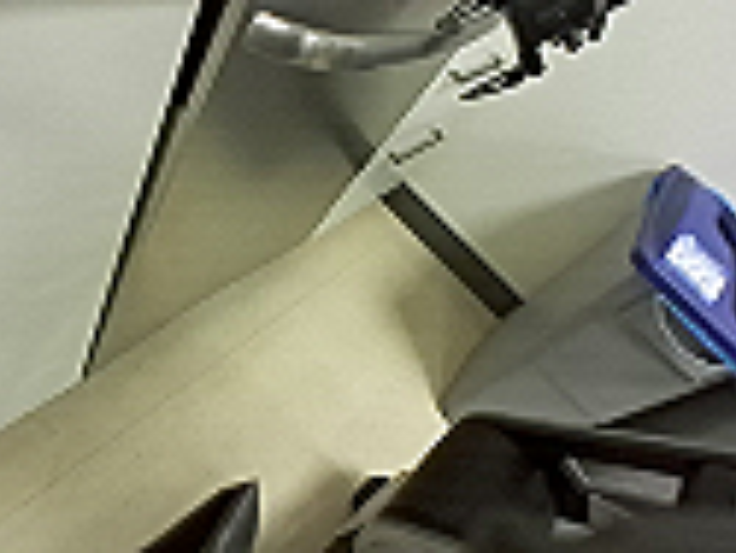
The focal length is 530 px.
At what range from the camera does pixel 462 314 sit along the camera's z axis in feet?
5.514

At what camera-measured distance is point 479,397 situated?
4.176 feet

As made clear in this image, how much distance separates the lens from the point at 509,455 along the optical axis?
1.599ft

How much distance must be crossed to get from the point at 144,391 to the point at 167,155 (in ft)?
2.140

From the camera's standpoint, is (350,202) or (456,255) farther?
(456,255)

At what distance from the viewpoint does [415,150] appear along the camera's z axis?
1364 mm

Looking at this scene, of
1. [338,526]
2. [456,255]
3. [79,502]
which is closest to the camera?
[79,502]

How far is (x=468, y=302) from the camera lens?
1725 mm

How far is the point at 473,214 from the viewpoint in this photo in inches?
64.73

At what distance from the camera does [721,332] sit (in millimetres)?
890

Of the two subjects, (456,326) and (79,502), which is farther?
(456,326)

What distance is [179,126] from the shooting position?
474 mm

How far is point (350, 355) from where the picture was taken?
1339mm

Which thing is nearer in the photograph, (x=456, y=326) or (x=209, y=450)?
(x=209, y=450)

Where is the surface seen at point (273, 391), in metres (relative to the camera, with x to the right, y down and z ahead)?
(-0.208, 0.253, 1.164)

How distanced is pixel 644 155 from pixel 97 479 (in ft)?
4.535

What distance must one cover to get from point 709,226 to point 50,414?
1.243 m

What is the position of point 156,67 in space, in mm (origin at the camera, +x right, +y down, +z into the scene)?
(-162, -160, 398)

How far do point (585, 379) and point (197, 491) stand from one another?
774 millimetres

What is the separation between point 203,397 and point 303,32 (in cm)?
81.9

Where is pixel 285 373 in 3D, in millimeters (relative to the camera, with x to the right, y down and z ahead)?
(-188, 221, 1205)

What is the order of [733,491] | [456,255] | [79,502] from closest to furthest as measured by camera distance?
[733,491] → [79,502] → [456,255]

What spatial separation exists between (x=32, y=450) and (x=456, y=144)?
1.279 meters
